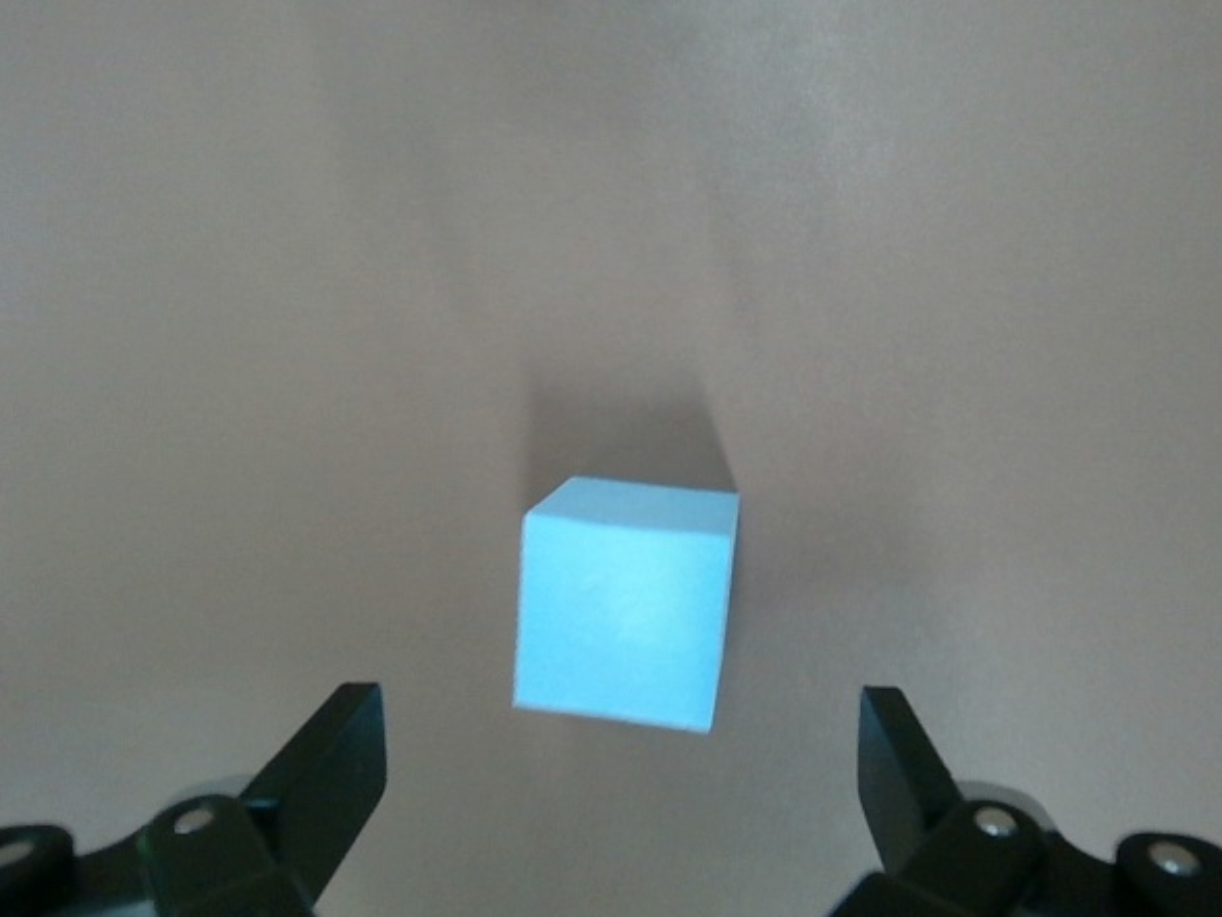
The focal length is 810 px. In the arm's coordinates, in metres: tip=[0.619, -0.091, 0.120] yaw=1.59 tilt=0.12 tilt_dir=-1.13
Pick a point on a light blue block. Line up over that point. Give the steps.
Light blue block: at (626, 562)
Going straight down, the gripper lands at: (661, 610)
Error right in the picture ≈ -0.010 m
Error up in the picture ≈ 0.014 m
Picture right, in the arm's axes = (cos(yaw), sin(yaw)) = (cos(1.59), sin(1.59)) = (-0.019, 1.000)
Picture up, in the arm's axes = (-sin(yaw), cos(yaw)) = (-1.000, -0.019)
Move = error right × picture right + error up × picture up = -0.010 × (-0.019, 1.000) + 0.014 × (-1.000, -0.019) = (-0.014, -0.010) m
New position = tip + move = (0.619, -0.091) + (-0.014, -0.010) = (0.605, -0.101) m
Length of the move = √((-0.014)² + (-0.010)²) = 0.017 m
Lined up already (within 0.02 m)? 0.017 < 0.02, so yes
